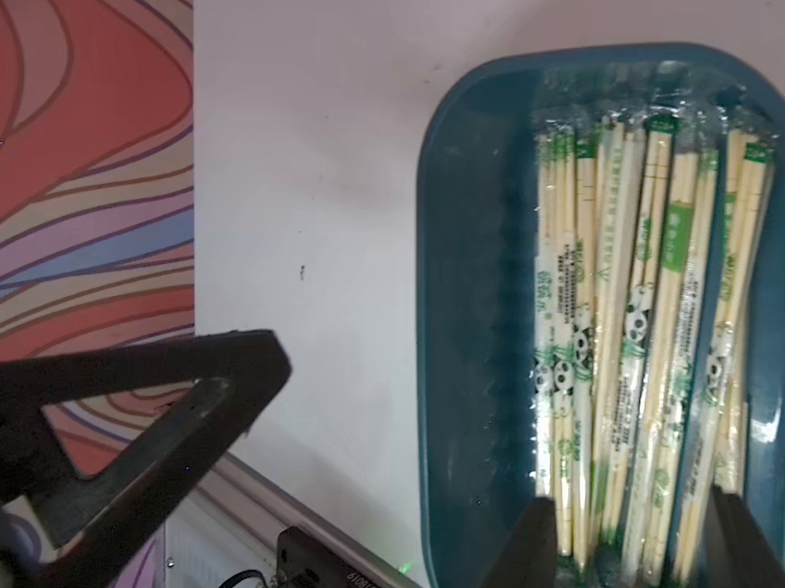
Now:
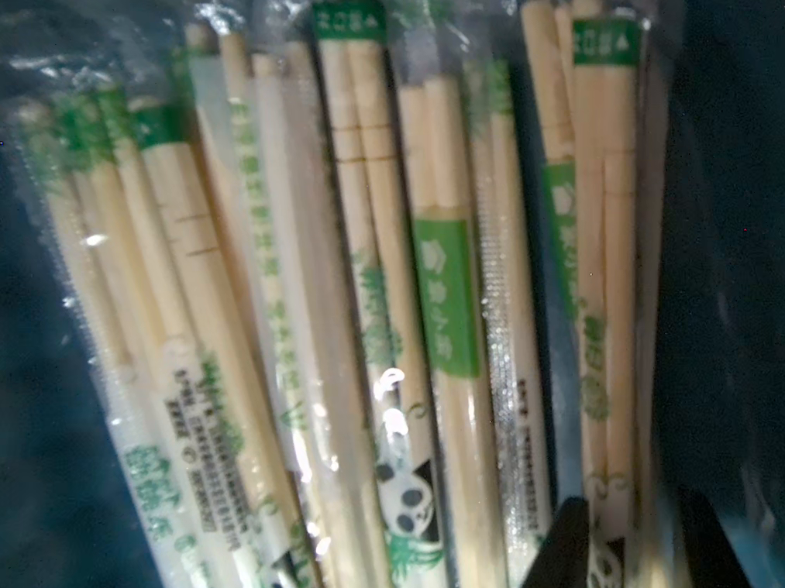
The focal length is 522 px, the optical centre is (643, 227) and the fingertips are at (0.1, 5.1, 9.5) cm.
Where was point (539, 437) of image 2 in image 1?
[698, 309]
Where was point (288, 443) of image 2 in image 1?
[598, 284]
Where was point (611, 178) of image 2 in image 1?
[751, 203]
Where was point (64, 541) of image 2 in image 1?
[501, 304]
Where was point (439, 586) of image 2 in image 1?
[639, 369]
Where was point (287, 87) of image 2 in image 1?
[636, 145]
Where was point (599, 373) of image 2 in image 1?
[729, 281]
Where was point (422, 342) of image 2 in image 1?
[660, 255]
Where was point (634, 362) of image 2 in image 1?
[744, 278]
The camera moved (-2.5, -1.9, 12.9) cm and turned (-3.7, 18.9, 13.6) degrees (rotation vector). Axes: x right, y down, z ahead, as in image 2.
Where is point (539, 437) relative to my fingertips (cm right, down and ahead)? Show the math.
In image 1: (698, 309)
Lens distortion: small
Corrected for the turn = (698, 309) rotated by (3.7, -18.9, -13.6) degrees = (540, 281)
Disparity in y = 281 - 437 = -156 px
Pixels from centre = 281 - 227 = 54 px
Depth = (focal length * move down - pixels from centre * move ahead) / disparity = (522 * (-1.9) - 54 * 12.9) / (-156) = (-991.8 - 696.6) / (-156) = -1688.4 / (-156) = 10.8 cm
Right of the camera ~ -2.1 cm
Down from the camera ~ 4.1 cm
From the fingertips = (right, down, depth) - fingertips = (-2.1, 4.1, 10.8) - (0.1, 5.1, 9.5) = (-2.2, -1.0, 1.3) cm
Would closing now pinch that exact spot? no
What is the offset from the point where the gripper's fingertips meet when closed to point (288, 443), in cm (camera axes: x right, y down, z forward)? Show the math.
In image 1: (598, 284)
Lens distortion: small
Corrected for the turn = (598, 284) rotated by (3.7, -18.9, -13.6) degrees = (427, 285)
Disparity in y = 285 - 443 = -158 px
Pixels from centre = 285 - 227 = 58 px
Depth = (focal length * move down - pixels from centre * move ahead) / disparity = (522 * (-1.9) - 58 * 12.9) / (-158) = (-991.8 - 748.2) / (-158) = -1740 / (-158) = 11.0 cm
Right of the camera ~ -7.5 cm
Down from the camera ~ 4.3 cm
From the fingertips = (right, down, depth) - fingertips = (-7.5, 4.3, 11.0) - (0.1, 5.1, 9.5) = (-7.6, -0.8, 1.5) cm
Would closing now pinch that exact spot? no
